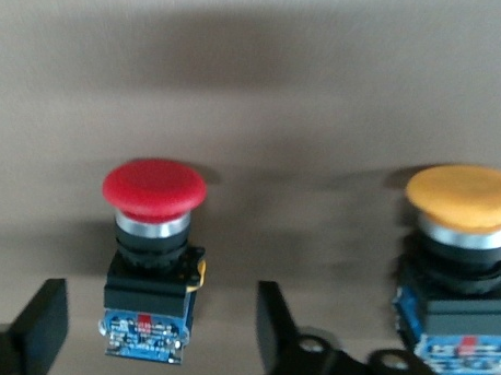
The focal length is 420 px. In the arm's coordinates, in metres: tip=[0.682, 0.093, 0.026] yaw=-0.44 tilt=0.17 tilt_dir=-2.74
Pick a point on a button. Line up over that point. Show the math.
Button: pixel (152, 249)
Spot straight below the gripper: (165, 299)
Gap right in the picture ≈ -0.004 m
Gap up in the picture ≈ 0.021 m
Picture right, in the arm's axes = (cos(yaw), sin(yaw)) = (cos(-0.44), sin(-0.44)) = (0.905, -0.426)
Picture up, in the arm's axes = (-sin(yaw), cos(yaw)) = (0.426, 0.905)
Move = gap right × picture right + gap up × picture up = -0.004 × (0.905, -0.426) + 0.021 × (0.426, 0.905) = (0.005, 0.021) m
Goal = tip + move = (0.682, 0.093) + (0.005, 0.021) = (0.687, 0.114) m
Distance to move = √(0.005² + 0.021²) = 0.022 m
Lined up already (within 0.02 m)? 0.022 ≥ 0.02, so no
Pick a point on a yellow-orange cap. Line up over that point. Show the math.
Yellow-orange cap: pixel (472, 197)
Spot straight below the gripper: (165, 299)
Gap right in the picture ≈ 0.109 m
Gap up in the picture ≈ 0.043 m
Picture right, in the arm's axes = (cos(yaw), sin(yaw)) = (cos(-0.44), sin(-0.44)) = (0.905, -0.426)
Picture up, in the arm's axes = (-sin(yaw), cos(yaw)) = (0.426, 0.905)
Move = gap right × picture right + gap up × picture up = 0.109 × (0.905, -0.426) + 0.043 × (0.426, 0.905) = (0.117, -0.008) m
Goal = tip + move = (0.682, 0.093) + (0.117, -0.008) = (0.799, 0.085) m
Distance to move = √(0.117² + (-0.008)²) = 0.117 m
Lined up already (within 0.02 m)? 0.117 ≥ 0.02, so no
